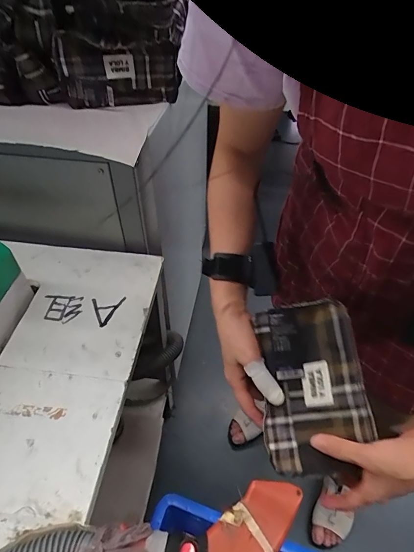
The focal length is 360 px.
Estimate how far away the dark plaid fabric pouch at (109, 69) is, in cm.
59.2
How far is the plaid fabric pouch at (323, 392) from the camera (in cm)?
43.2
